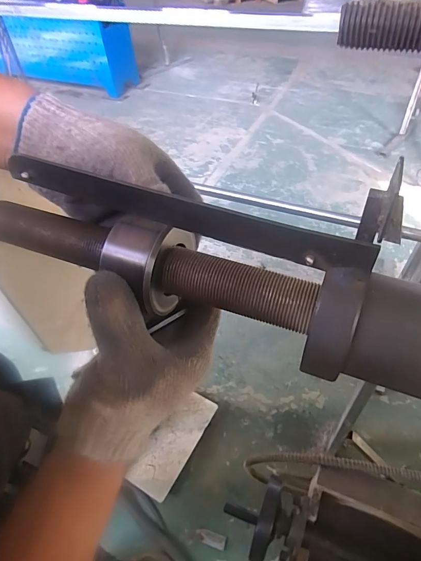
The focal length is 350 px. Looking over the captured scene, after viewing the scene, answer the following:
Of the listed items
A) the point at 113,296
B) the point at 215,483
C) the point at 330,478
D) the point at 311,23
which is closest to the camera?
the point at 113,296

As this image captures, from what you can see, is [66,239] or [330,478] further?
[330,478]

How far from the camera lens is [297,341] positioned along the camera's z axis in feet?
5.42

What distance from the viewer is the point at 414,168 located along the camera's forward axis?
93.77 inches

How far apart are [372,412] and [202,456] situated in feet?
2.29

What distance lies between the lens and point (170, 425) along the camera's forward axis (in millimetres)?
1328

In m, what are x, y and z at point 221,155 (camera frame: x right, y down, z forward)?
(0.097, -0.990, 2.807)

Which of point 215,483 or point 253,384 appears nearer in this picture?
point 215,483

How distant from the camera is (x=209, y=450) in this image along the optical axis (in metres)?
1.34

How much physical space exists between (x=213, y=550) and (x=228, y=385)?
22.14 inches

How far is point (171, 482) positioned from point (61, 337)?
0.91 meters

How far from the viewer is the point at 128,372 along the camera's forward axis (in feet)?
0.71

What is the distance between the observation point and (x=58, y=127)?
9.81 inches

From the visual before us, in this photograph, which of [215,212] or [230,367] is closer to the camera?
[215,212]

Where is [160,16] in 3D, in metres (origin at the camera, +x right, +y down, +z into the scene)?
(-0.158, -0.857, 1.151)

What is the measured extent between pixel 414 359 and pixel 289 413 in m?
1.37

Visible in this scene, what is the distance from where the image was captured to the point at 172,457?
49.45 inches

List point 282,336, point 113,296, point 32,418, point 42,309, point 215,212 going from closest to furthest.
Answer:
point 215,212, point 113,296, point 32,418, point 42,309, point 282,336

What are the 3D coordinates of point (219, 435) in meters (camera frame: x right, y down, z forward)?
(0.042, 0.613, 1.376)

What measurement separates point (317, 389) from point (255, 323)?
1.455 feet

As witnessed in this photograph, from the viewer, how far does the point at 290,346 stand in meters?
1.63

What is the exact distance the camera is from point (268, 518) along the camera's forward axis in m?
0.67

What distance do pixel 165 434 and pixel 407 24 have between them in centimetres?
135.7
